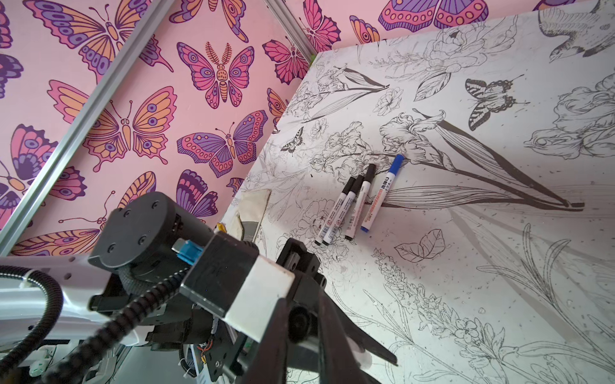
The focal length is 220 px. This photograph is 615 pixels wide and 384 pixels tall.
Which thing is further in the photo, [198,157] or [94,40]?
[198,157]

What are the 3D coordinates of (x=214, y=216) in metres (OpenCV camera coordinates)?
(-0.305, 0.097, 0.758)

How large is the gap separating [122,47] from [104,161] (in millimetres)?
260

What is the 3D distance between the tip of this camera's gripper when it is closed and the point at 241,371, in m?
0.093

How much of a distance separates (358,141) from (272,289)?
40.1cm

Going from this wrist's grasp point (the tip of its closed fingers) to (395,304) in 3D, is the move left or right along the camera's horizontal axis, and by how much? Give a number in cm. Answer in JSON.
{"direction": "right", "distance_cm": 12.9}

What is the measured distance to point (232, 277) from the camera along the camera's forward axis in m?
0.101

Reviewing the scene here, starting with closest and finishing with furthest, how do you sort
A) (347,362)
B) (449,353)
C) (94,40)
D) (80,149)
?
(347,362) → (449,353) → (94,40) → (80,149)

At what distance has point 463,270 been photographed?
0.863 feet

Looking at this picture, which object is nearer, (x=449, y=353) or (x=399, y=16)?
(x=449, y=353)

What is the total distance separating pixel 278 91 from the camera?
756 millimetres

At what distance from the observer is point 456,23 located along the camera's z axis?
427 millimetres

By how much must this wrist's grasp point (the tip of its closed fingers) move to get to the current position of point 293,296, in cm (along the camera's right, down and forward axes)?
(-0.5, 2.5, 6.6)

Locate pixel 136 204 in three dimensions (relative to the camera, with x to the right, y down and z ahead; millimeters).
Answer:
(-137, 14, 180)

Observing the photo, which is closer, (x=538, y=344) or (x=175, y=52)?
(x=538, y=344)

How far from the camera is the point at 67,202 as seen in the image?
52.9cm

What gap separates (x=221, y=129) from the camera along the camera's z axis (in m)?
0.684

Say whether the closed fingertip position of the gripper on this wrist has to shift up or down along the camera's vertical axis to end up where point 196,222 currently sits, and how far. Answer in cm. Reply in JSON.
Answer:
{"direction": "up", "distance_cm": 2.2}

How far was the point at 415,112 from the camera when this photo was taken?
396 millimetres

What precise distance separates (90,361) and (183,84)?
25.59 inches

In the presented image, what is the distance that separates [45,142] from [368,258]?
720mm

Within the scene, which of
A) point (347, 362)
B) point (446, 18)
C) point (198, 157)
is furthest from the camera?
point (198, 157)

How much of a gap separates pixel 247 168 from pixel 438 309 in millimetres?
658

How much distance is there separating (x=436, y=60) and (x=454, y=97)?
3.99 inches

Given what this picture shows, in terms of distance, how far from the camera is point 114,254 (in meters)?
0.157

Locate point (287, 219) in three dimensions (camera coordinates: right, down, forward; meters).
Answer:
(-0.032, 0.070, 0.495)

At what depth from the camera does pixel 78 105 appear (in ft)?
1.621
